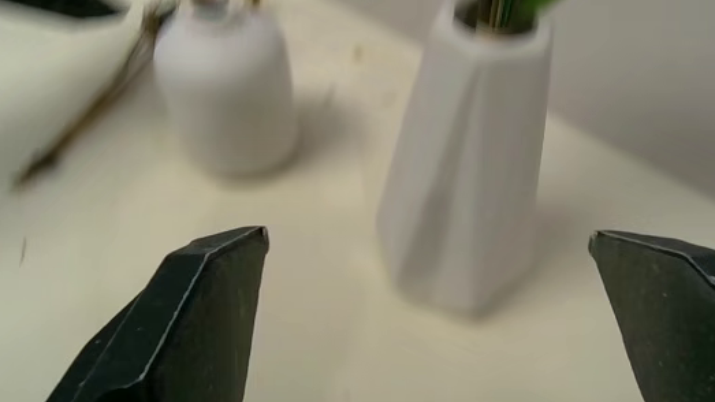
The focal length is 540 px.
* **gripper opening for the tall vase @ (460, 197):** 6.2 centimeters
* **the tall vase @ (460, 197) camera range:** 22.0 centimeters
